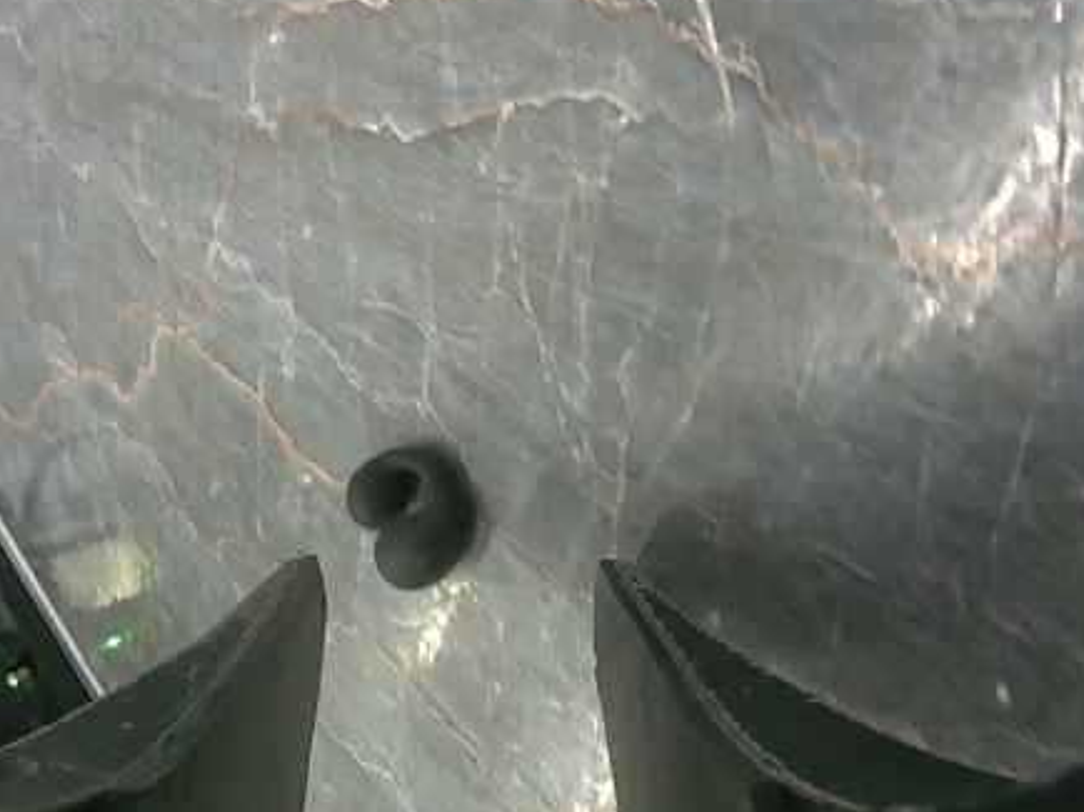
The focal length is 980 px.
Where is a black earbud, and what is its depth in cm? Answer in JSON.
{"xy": [408, 493], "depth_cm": 18.1}
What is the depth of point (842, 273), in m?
0.115
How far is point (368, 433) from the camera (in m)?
0.194
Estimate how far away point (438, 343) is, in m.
0.172
